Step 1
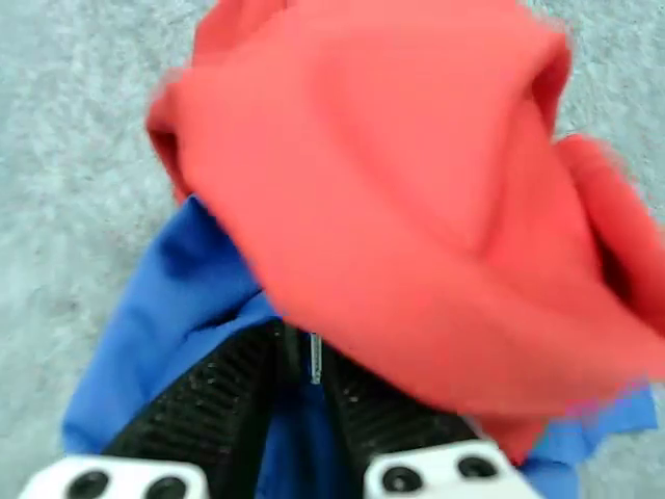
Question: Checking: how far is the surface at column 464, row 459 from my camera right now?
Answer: 7.4 centimetres

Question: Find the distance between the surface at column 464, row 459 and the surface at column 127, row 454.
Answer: 5.4 centimetres

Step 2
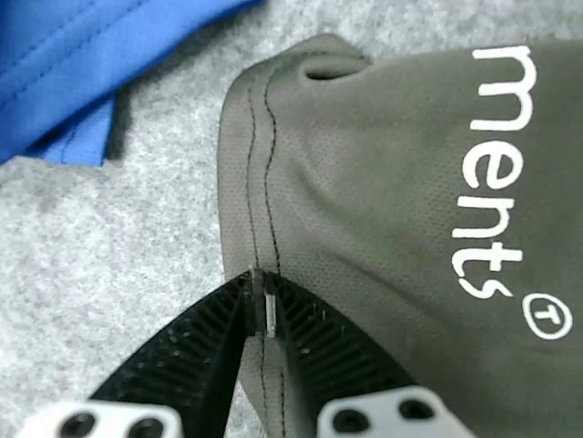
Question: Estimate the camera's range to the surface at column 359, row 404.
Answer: 7.7 centimetres

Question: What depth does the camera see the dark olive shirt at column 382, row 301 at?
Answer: 13.3 centimetres

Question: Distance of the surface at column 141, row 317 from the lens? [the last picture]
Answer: 15.1 centimetres

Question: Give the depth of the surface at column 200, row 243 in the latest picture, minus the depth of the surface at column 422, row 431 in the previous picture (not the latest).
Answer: 6.5 centimetres

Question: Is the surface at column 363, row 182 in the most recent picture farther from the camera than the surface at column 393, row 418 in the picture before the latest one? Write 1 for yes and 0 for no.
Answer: 1

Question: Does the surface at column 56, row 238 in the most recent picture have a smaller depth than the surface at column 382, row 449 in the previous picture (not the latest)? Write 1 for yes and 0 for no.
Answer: 0

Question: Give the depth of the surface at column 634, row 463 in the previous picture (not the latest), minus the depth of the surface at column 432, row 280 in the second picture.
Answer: 5.9 centimetres

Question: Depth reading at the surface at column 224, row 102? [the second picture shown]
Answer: 13.7 centimetres

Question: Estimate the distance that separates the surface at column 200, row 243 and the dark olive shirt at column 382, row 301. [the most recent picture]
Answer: 6.5 centimetres

